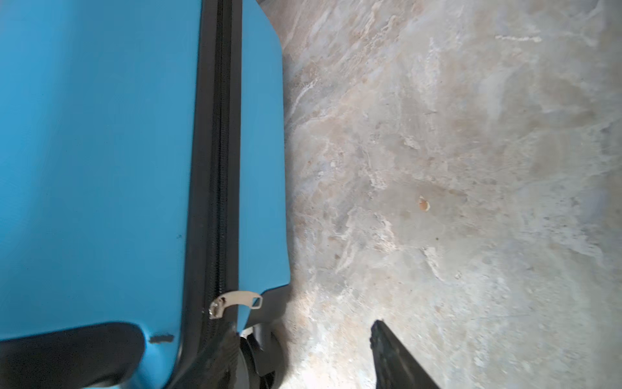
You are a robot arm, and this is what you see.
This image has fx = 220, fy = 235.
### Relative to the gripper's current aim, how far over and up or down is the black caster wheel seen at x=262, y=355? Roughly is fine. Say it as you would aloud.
three centimetres to the left, then thirteen centimetres down

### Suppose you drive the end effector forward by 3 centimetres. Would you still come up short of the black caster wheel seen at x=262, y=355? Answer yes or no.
yes

